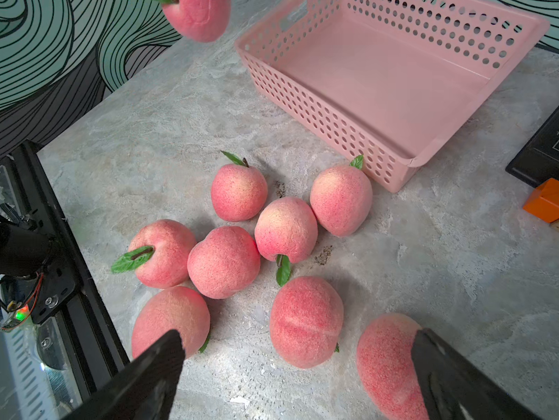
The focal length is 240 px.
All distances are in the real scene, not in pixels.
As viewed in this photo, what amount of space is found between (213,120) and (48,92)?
0.391 metres

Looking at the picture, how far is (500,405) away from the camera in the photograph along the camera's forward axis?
0.059 meters

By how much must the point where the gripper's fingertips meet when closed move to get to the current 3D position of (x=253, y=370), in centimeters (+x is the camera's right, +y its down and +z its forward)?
(-3.4, 11.8, 17.2)

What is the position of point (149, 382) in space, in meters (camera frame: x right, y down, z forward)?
(-0.043, 0.053, 0.081)

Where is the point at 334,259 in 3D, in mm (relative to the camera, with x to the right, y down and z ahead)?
(70, 57, 291)

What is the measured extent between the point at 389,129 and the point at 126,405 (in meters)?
0.372

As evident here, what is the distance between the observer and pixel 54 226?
0.409 metres

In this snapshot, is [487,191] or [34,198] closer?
[487,191]

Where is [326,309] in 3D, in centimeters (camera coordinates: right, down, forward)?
(4.4, 8.6, 21.6)

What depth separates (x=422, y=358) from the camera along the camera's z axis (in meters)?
0.091

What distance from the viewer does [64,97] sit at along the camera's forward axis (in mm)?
548

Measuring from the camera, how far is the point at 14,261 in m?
0.343

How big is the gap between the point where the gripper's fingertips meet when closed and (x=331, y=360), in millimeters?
196

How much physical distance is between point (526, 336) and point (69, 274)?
57.1cm

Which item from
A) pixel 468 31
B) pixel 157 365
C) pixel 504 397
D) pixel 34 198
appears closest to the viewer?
pixel 504 397

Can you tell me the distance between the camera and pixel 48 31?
1.578 ft

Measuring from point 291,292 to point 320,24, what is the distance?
0.457 metres

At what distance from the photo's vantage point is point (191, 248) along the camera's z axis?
0.977ft

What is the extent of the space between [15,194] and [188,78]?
0.383m

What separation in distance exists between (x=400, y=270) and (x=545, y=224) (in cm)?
16.7

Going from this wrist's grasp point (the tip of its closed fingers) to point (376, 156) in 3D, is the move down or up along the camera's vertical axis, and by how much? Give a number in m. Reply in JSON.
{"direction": "up", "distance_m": 0.108}

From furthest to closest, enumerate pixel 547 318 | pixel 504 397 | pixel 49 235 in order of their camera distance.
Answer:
pixel 49 235
pixel 547 318
pixel 504 397

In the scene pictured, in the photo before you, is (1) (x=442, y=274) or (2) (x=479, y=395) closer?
(2) (x=479, y=395)

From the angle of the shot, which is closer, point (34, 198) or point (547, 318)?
point (547, 318)

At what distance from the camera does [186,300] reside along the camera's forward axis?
26.3 cm

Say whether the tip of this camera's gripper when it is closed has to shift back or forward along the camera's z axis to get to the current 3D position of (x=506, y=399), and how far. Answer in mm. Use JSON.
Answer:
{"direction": "back", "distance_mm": 34}

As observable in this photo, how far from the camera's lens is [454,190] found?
28.7 centimetres
